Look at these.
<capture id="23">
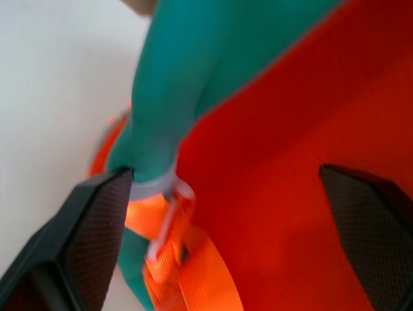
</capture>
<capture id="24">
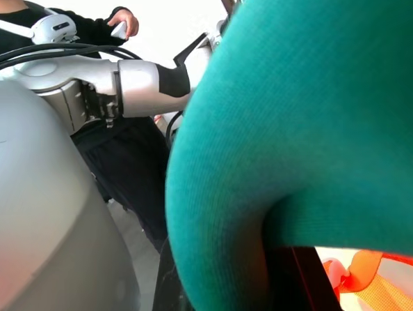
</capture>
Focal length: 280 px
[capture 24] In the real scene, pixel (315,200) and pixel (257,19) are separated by 3.6 centimetres, point to point.
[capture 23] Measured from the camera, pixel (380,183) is 7.5 centimetres away.
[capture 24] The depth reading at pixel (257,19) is 4.6 centimetres.
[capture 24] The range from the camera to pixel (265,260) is 6.2 centimetres.
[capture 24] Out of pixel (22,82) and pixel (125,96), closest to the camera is pixel (22,82).
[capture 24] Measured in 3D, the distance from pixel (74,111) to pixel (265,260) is 27.2 centimetres.
